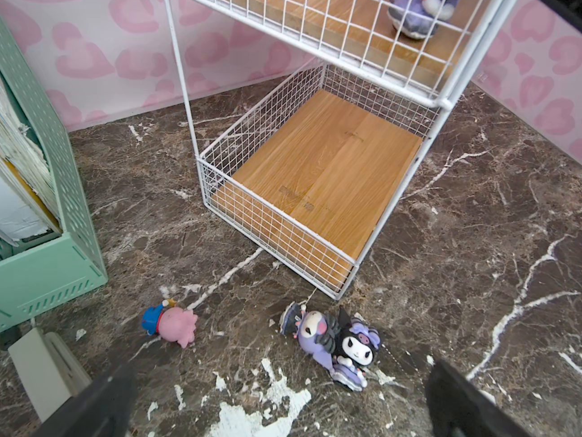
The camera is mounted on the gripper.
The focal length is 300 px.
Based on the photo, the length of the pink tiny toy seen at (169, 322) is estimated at five centimetres.
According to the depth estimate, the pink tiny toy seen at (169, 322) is twenty-nine centimetres from the camera.
